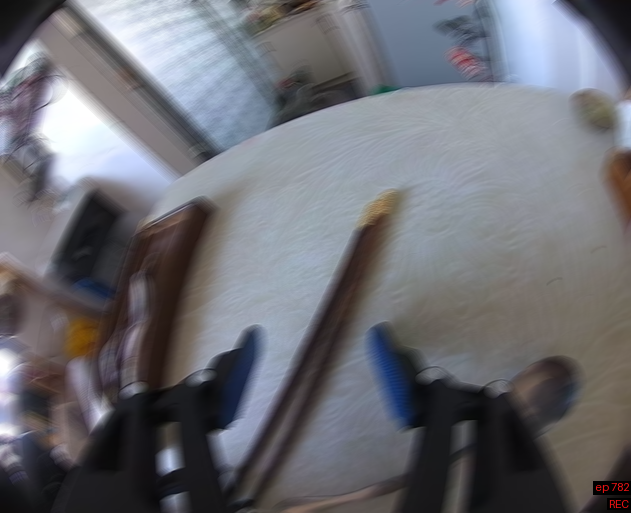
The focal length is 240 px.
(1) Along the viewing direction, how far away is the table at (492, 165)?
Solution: The table at (492, 165) sits about 136 mm away.
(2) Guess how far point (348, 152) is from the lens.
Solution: It's about 208 mm away.
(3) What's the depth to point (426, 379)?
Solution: About 71 mm.
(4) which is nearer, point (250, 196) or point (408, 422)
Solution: I'd say point (408, 422).
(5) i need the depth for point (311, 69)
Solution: Estimated at 1485 mm.
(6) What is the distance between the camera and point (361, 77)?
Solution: Its depth is about 892 mm.
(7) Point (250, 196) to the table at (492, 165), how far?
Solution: I'd say 234 mm.
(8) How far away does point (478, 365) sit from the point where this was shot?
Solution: That's 95 mm.
